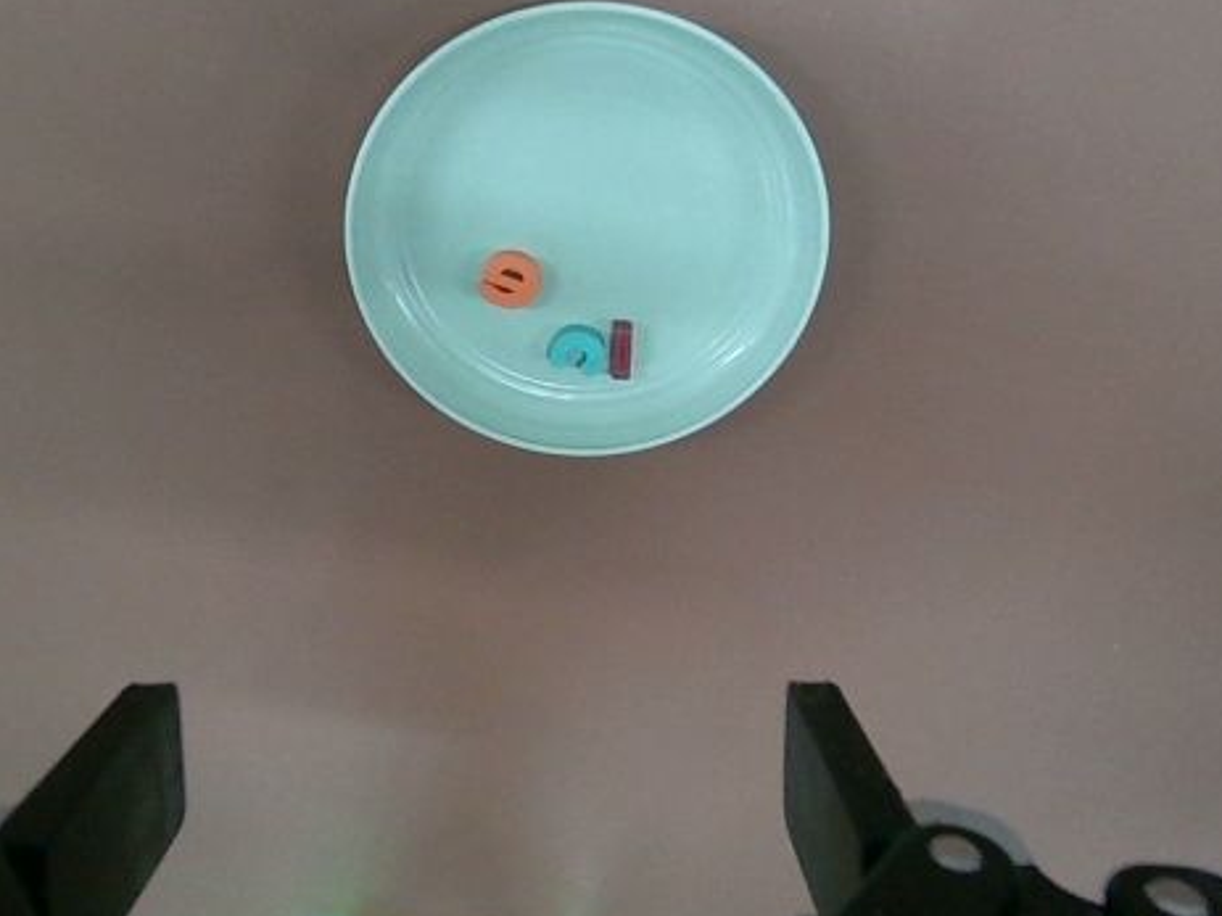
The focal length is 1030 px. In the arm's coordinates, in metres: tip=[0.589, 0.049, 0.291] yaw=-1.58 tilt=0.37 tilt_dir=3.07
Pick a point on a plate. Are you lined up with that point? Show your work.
Plate: pixel (605, 141)
Spot straight below the gripper: (539, 157)
Error right in the image ≈ 0.027 m
Error up in the image ≈ 0.006 m
Image right, in the arm's axes = (cos(yaw), sin(yaw)) = (cos(-1.58), sin(-1.58)) = (-0.009, -1.000)
Image up, in the arm's axes = (-sin(yaw), cos(yaw)) = (1.000, -0.009)
Move = error right × image right + error up × image up = 0.027 × (-0.009, -1.000) + 0.006 × (1.000, -0.009) = (0.006, -0.027) m
Goal = tip + move = (0.589, 0.049) + (0.006, -0.027) = (0.595, 0.022) m
Distance to move = √(0.006² + (-0.027)²) = 0.028 m
Lined up (within 0.02 m)? 0.028 ≥ 0.02, so no
